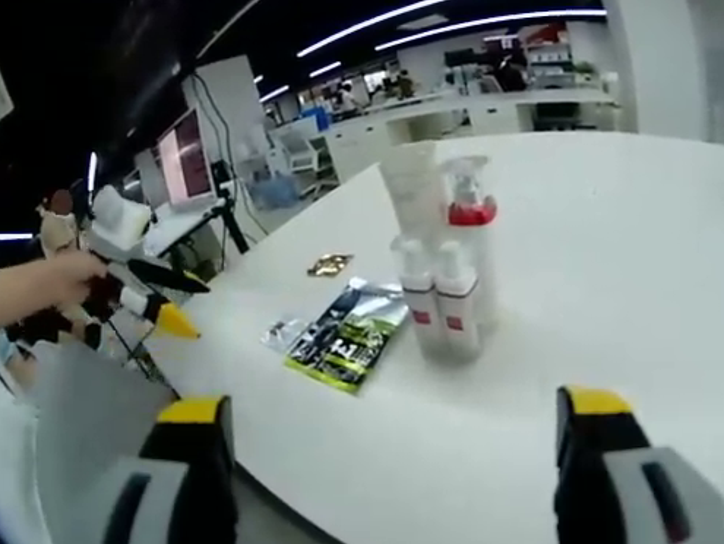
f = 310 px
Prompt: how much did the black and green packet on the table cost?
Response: I can't tell the packet's price from the photo.

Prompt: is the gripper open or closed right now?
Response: Open, jaws wide apart

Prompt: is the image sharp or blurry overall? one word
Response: Blurry

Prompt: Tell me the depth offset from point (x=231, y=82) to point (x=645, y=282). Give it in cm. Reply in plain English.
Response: Looks like -372.6 cm.

